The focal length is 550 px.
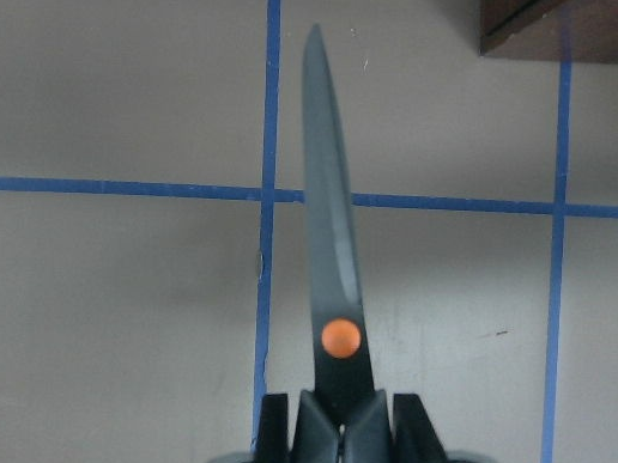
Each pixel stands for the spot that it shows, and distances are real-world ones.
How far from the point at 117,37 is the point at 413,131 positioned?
0.235m

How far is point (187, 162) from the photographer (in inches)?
16.39

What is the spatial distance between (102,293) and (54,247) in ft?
0.160

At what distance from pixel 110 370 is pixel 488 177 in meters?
0.330

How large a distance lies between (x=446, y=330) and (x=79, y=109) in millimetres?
330

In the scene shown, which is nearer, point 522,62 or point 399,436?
point 399,436

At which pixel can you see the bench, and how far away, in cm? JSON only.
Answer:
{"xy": [617, 16], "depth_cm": 34.8}

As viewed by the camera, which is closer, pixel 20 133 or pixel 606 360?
pixel 20 133

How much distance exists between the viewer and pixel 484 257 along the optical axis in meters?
0.450

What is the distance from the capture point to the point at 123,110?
0.409m

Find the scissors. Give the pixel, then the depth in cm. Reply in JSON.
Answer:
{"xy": [332, 253], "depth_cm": 15.2}

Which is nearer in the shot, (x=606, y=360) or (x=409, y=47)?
(x=409, y=47)

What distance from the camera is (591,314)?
0.464m

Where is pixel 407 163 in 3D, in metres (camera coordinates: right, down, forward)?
(0.078, -0.054, 0.439)

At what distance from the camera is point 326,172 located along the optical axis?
152 millimetres

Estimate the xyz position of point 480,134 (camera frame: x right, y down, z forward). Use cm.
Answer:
(13.7, -7.8, 44.6)

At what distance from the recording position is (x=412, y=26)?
43.5 centimetres

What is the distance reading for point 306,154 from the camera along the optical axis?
0.516 feet

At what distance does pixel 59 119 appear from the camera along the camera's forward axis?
0.403m
